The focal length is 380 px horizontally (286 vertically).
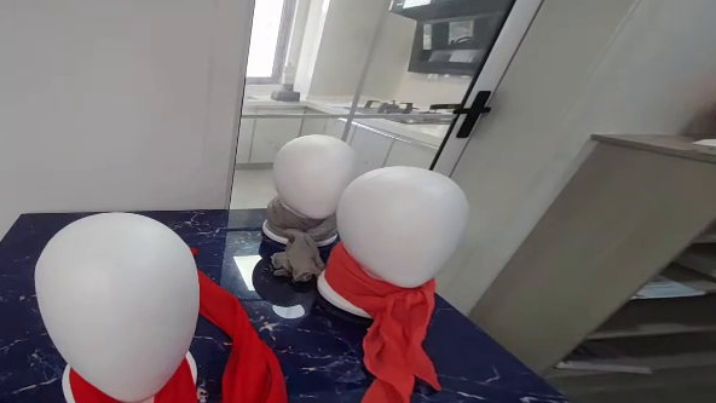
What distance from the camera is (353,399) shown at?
47.5 centimetres

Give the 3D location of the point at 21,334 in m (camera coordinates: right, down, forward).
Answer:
(-0.441, 0.251, 0.380)

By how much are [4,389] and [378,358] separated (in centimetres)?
48.1

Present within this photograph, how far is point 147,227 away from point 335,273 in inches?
14.87

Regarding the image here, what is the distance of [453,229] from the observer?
60.7 cm

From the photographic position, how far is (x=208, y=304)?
0.538 meters

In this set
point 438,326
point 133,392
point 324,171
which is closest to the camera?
point 133,392

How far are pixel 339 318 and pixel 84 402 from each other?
0.403 metres

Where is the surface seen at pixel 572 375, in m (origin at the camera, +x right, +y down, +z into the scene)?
(0.642, 0.764, 1.625)

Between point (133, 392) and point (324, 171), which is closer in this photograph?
point (133, 392)

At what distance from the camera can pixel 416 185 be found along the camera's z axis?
1.953 feet

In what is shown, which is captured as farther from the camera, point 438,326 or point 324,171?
point 324,171

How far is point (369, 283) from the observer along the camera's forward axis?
1.975 feet

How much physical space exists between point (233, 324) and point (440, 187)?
37.5 centimetres

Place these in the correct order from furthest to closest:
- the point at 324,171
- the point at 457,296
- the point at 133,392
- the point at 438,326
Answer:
the point at 457,296, the point at 324,171, the point at 438,326, the point at 133,392

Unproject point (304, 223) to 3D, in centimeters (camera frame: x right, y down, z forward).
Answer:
(-9.9, 5.7, 79.1)

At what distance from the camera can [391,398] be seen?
0.482m

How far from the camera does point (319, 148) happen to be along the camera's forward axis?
752 millimetres

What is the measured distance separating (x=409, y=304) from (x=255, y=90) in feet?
9.979

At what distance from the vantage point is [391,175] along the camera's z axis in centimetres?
60.9

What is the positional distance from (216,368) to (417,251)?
0.332 meters

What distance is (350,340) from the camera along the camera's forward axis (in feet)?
1.892

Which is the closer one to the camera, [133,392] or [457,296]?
[133,392]
